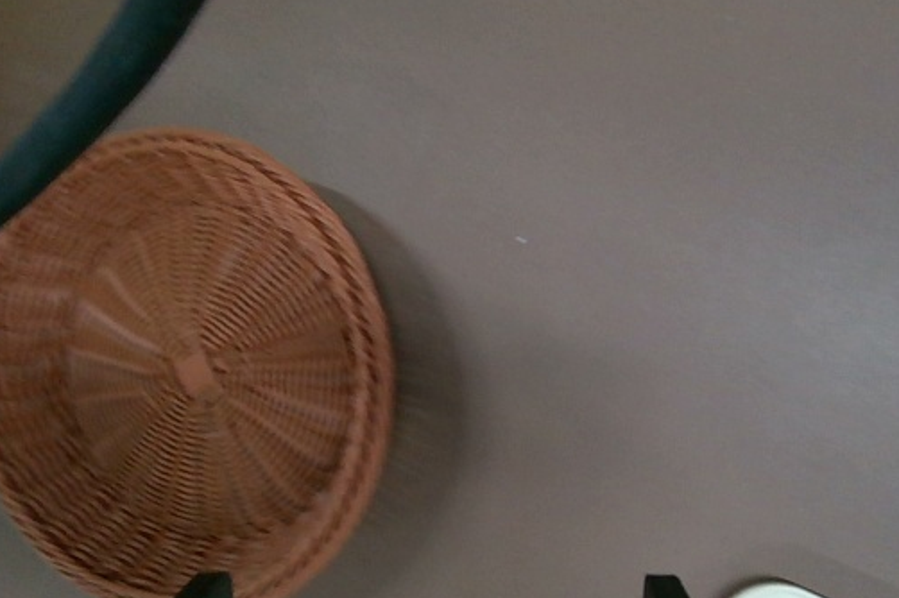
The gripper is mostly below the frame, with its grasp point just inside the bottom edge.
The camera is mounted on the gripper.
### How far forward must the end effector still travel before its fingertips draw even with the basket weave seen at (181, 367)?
Estimated 11.5 inches.

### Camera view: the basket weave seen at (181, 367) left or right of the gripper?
For the basket weave seen at (181, 367), it's left.

